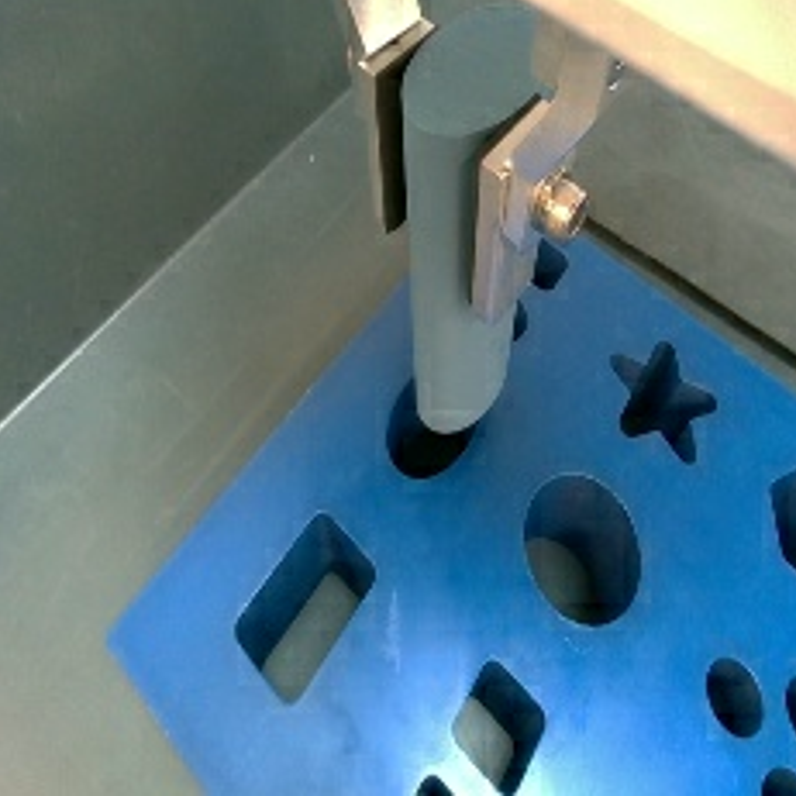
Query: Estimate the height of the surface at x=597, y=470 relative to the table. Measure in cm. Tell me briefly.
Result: It's 4.8 centimeters up.
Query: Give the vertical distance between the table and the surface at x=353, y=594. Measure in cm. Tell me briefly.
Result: It's 0.0 centimeters up.
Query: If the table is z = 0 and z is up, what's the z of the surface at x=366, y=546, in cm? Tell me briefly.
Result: It's 4.8 centimeters up.
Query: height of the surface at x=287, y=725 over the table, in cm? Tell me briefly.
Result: Its height is 4.8 centimeters.
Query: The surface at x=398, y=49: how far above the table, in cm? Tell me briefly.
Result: It's 16.1 centimeters up.
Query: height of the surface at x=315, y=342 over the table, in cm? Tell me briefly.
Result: It's 0.0 centimeters up.
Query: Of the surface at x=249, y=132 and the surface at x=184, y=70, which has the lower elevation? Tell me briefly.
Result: It's the surface at x=249, y=132.
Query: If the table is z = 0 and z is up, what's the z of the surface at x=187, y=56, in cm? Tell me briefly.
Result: Its height is 6.8 centimeters.
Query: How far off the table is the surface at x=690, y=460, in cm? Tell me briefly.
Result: It's 4.4 centimeters up.
